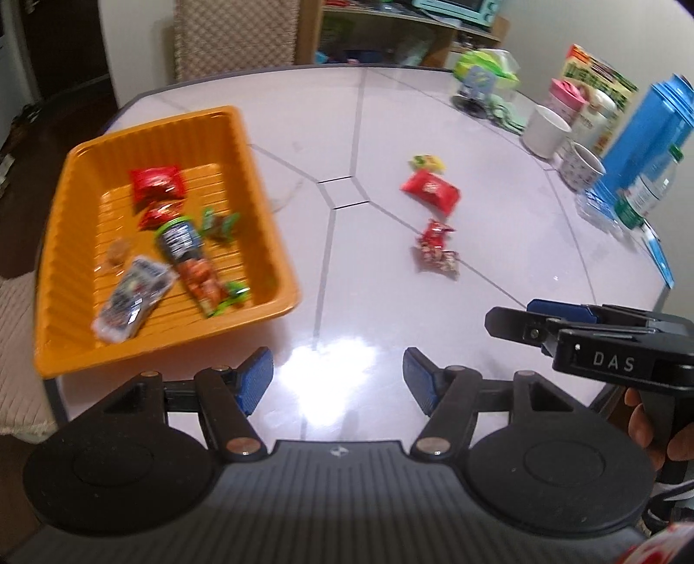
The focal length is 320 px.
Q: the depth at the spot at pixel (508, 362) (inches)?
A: 11.4 inches
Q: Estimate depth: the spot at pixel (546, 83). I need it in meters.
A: 0.988 meters
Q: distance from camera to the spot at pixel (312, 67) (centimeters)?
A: 56.7 centimeters
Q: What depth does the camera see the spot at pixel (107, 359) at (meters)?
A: 0.171 meters
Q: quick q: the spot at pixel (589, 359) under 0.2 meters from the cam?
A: yes
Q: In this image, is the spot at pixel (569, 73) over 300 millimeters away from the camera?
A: yes
